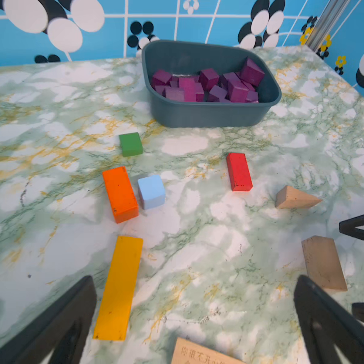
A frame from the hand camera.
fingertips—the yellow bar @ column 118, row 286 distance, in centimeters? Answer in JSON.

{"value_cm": 15.4}

